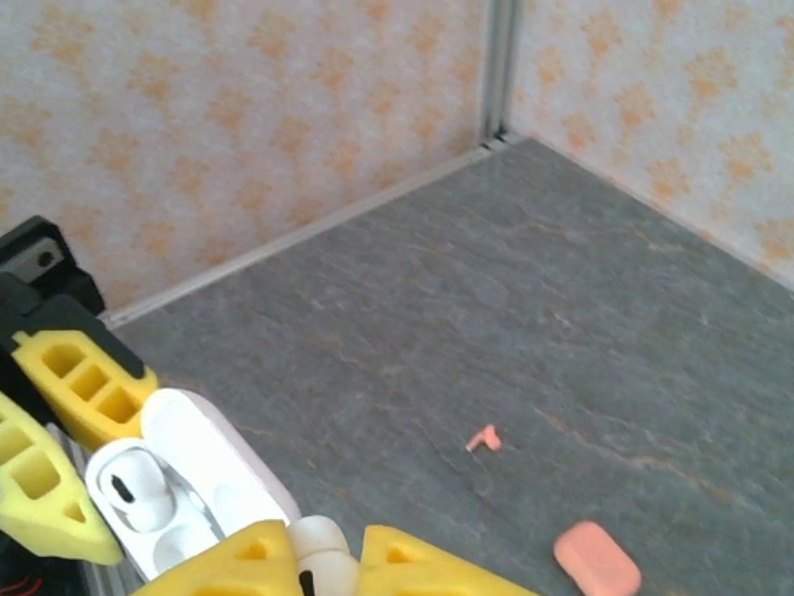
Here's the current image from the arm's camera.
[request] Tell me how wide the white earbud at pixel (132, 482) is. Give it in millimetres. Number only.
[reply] 15
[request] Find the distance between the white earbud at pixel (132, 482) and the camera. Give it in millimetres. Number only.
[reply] 147
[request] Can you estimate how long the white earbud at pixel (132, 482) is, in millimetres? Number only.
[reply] 22
